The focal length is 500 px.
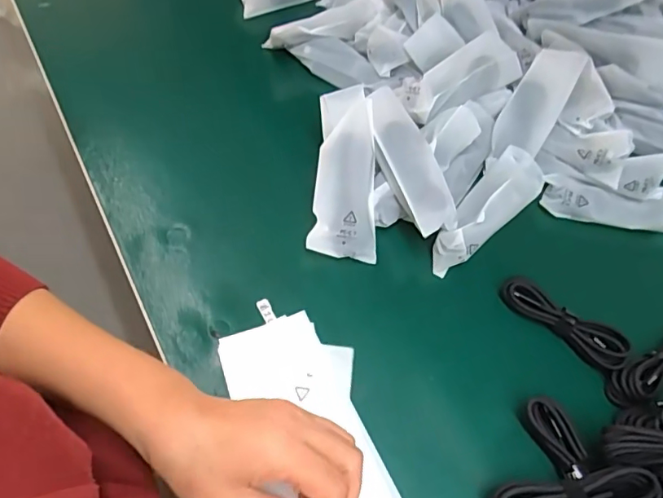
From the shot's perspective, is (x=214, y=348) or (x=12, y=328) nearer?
(x=12, y=328)

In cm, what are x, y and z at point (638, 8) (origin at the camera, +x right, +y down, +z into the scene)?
(36.4, -28.5, 59.1)

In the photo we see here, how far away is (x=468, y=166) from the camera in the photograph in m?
0.50

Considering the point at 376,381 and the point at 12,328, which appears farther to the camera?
the point at 376,381

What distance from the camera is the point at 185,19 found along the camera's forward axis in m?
0.76

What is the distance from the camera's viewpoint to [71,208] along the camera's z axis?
2060 mm

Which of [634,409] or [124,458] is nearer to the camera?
[124,458]

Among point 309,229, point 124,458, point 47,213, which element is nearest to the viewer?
point 124,458

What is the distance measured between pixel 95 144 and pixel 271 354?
60.0cm

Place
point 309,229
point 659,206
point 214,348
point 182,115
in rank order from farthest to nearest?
point 182,115 > point 659,206 > point 309,229 > point 214,348

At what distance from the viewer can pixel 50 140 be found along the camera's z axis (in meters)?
1.90

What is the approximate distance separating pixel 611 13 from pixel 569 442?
491 mm

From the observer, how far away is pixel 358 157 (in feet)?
1.48

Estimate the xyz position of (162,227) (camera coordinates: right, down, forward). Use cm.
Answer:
(-14.5, -1.8, 43.5)

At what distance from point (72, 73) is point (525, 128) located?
669 mm

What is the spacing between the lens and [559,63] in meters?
0.51

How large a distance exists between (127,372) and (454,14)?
475mm

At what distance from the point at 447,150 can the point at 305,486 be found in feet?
1.07

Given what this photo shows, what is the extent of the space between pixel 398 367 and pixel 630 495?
0.580 ft

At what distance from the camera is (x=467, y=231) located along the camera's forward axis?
0.43 meters

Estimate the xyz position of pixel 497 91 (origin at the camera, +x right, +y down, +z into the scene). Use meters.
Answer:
(0.173, -0.164, 0.522)

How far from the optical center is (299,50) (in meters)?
0.55

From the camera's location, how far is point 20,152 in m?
1.95
